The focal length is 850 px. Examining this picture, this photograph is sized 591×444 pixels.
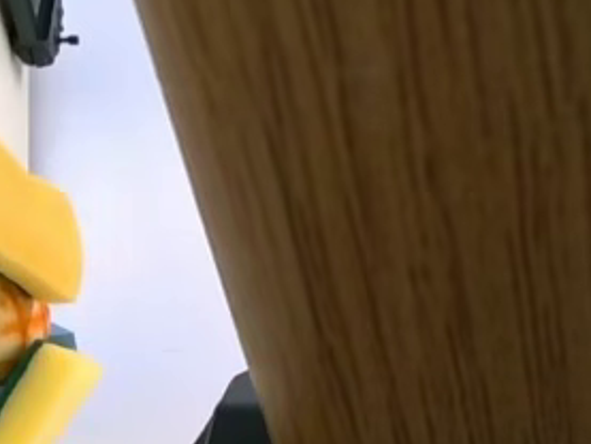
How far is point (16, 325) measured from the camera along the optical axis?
1.492ft

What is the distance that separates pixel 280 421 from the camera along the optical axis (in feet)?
0.197

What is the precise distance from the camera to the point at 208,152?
53 millimetres

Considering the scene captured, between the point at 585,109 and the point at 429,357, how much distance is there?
0.019m

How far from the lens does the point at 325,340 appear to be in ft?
0.183

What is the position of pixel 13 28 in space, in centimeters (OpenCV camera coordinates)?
(-21.4, -14.6, 66.7)

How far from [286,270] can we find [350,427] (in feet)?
0.042

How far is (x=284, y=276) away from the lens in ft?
0.179

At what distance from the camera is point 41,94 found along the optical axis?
0.733 m

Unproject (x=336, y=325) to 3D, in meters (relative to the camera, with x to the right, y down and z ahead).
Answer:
(0.003, 0.007, 0.055)

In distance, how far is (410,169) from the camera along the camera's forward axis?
0.051m

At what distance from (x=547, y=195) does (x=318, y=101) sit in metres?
0.015

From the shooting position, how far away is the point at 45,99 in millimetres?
732

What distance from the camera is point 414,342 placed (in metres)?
0.055

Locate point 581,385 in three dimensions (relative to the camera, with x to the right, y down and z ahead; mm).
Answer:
(19, 11, 54)
